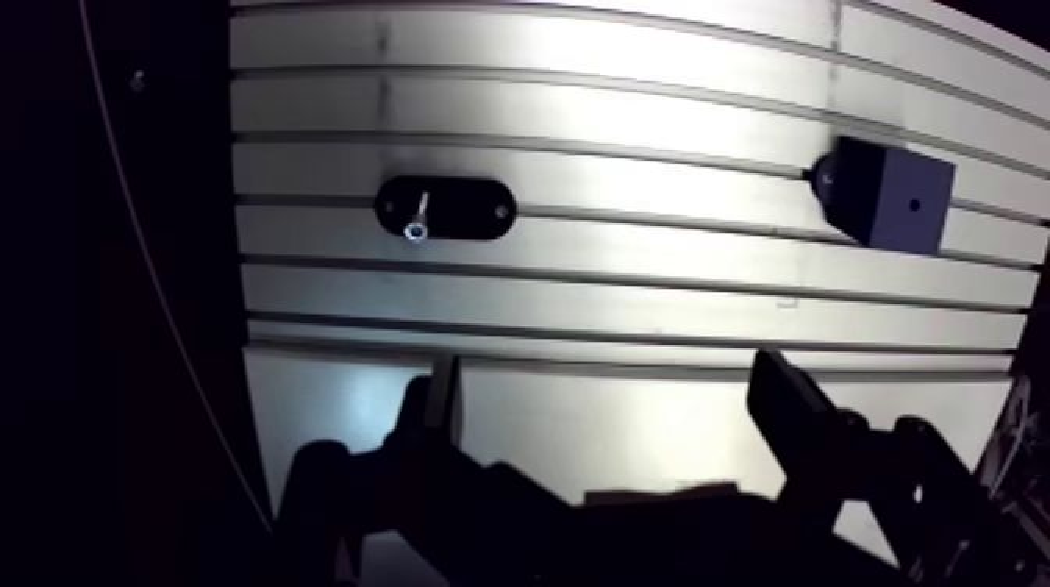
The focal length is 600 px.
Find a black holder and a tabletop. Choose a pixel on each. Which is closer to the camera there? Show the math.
Black holder: at (467, 208), depth ≈ 42.7 cm
Tabletop: at (627, 311), depth ≈ 47.4 cm
Comparison: 42.7 < 47.4
Closer to the camera: black holder
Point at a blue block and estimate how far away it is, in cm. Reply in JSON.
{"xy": [894, 195], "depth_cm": 36.1}
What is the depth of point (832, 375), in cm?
49.2
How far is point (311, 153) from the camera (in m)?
0.428
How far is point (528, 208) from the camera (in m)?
0.447
